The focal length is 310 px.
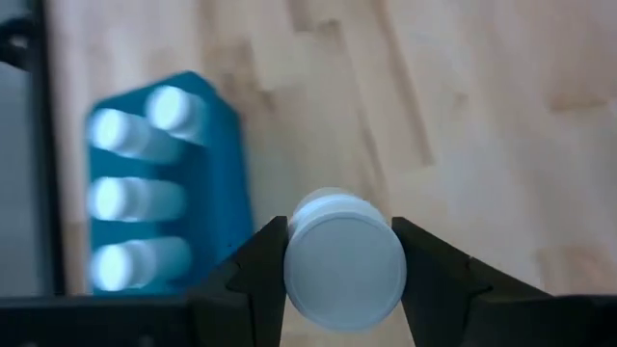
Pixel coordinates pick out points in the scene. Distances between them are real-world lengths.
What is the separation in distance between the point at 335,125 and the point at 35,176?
36.1 centimetres

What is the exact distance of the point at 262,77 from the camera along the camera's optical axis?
304 millimetres

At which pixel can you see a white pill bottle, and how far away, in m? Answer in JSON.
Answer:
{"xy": [344, 267], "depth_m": 0.087}

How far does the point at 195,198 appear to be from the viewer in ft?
1.006

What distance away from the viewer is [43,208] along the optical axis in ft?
1.150

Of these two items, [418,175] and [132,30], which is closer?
[418,175]

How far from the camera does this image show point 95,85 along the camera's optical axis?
0.366 meters

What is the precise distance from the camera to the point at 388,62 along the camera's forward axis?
27.1 cm

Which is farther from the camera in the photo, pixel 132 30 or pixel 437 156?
pixel 132 30

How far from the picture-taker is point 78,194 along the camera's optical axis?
1.152ft

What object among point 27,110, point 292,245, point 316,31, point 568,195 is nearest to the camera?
point 292,245

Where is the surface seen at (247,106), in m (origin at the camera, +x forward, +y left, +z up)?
(0.305, 0.063, 0.069)

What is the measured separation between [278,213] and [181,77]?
0.454ft

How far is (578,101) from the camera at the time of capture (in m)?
0.227

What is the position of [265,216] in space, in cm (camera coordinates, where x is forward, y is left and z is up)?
(28.5, 4.2, -3.6)

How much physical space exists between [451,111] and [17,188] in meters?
0.491

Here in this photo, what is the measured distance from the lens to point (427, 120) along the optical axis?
0.839ft

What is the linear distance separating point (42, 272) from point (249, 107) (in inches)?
11.36
